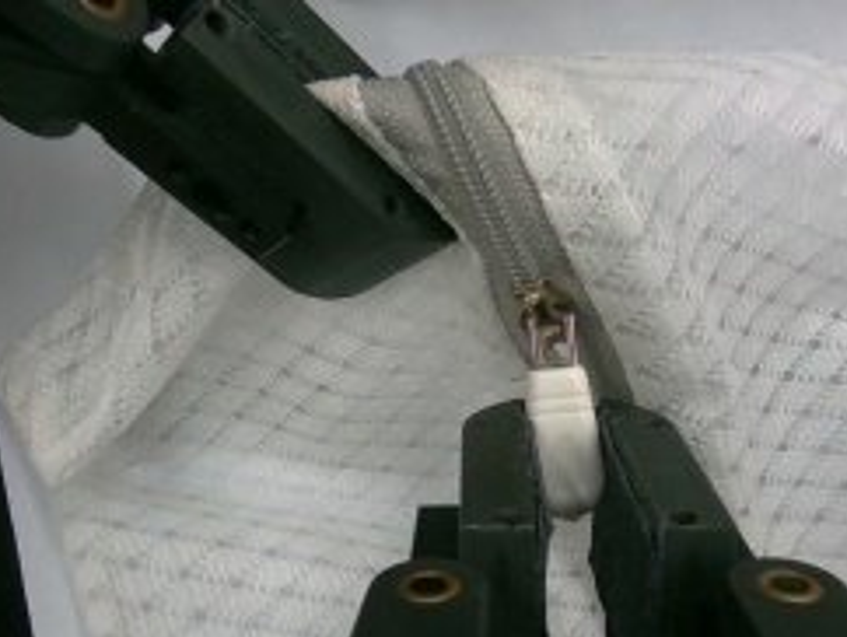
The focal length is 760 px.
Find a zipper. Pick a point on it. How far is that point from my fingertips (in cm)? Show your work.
Where the fingertips would meet: at (555, 463), depth ≈ 11.2 cm
Zipper: at (495, 204), depth ≈ 9.7 cm
Forward = object depth − fingertip depth = 9.7 − 11.2 = -1.5 cm
Right of the fingertips ≈ -0.9 cm
Down from the fingertips ≈ -3.4 cm
Straight-line distance = √(forward² + right² + down²) = √((-1.5)² + (-0.9)² + (-3.4)²) = 3.8 cm
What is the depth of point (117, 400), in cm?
13.1
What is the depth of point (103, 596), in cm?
12.2
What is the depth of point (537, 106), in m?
0.096
